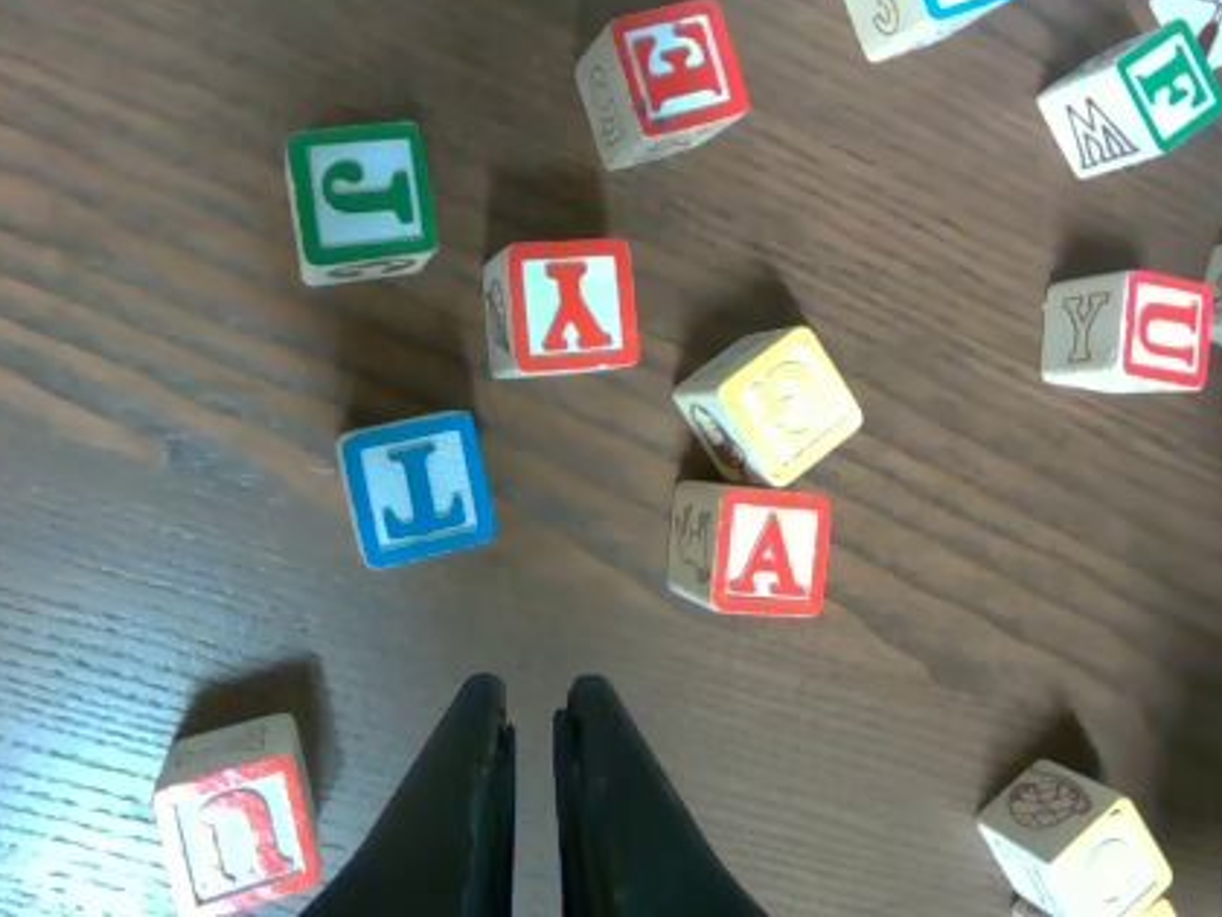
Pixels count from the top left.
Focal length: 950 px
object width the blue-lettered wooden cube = 30 mm.
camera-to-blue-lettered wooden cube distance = 210 mm.
